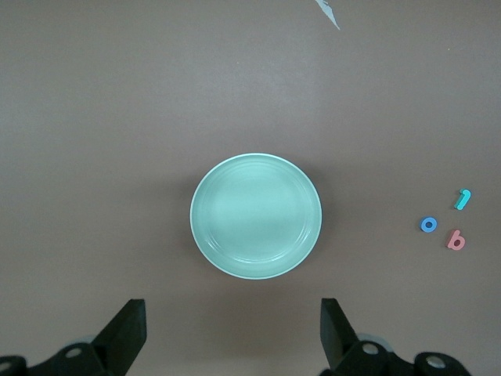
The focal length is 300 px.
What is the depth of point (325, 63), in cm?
43.5
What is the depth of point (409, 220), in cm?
48.4
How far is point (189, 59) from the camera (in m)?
0.432
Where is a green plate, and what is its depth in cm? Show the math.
Pixel: (256, 211)
Edges: (190, 216), (321, 216)
Span in the image = 321 - 190 = 131 px
Actual span: about 19.7 cm
Distance from the camera = focal length * actual span / span in the image = 300 * 19.7 / 131 = 45.1 cm
